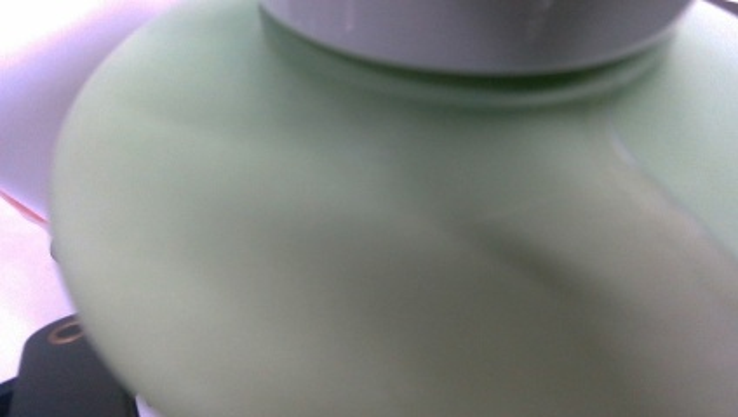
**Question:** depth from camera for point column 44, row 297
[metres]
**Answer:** ~0.237 metres

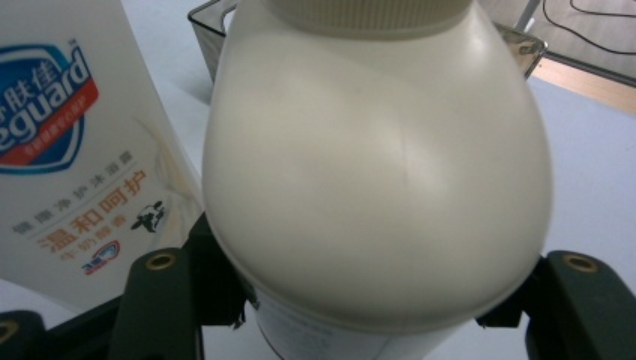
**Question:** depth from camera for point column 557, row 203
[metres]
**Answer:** ~0.261 metres

